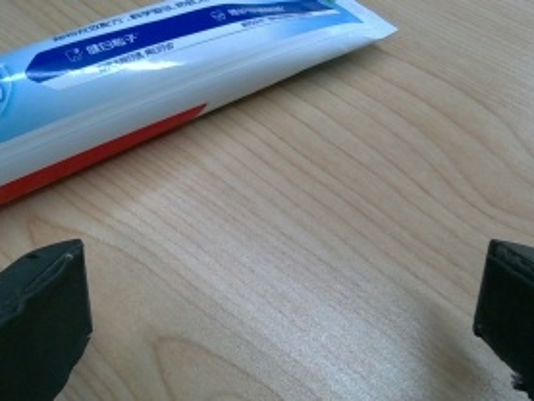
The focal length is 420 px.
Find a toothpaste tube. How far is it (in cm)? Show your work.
Position in the image: (29, 106)
Opposite edges: (68, 31), (118, 153)
Apparent span = sqrt((118 - 68)**2 + (153 - 31)**2) = 132 px
Actual span ~ 3.7 cm
Distance = focal length * actual span / apparent span = 420 * 3.7 / 132 = 11.8 cm
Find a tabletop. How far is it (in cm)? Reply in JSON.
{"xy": [415, 174], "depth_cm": 13.2}
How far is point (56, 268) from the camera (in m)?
0.075
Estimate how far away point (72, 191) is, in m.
0.134
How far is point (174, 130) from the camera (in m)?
0.145
